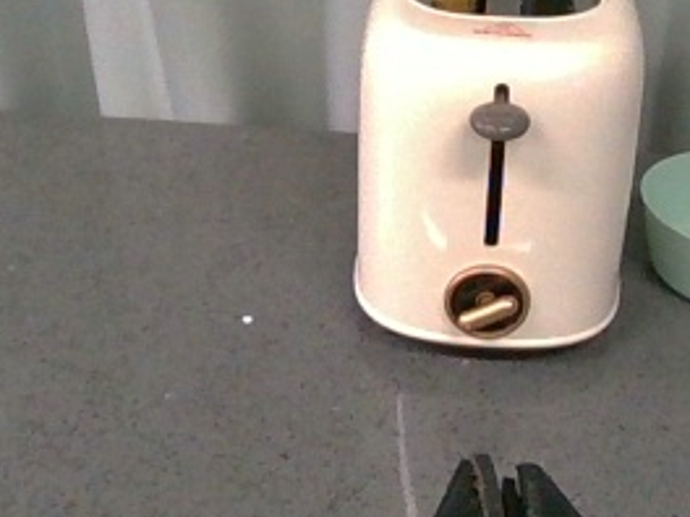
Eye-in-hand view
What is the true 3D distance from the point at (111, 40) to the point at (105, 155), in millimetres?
84
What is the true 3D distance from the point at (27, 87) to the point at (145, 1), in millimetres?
141
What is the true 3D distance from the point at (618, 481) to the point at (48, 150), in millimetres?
468
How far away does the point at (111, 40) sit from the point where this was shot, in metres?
0.743
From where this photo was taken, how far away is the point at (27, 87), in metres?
0.793
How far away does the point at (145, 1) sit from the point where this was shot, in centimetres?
70.8
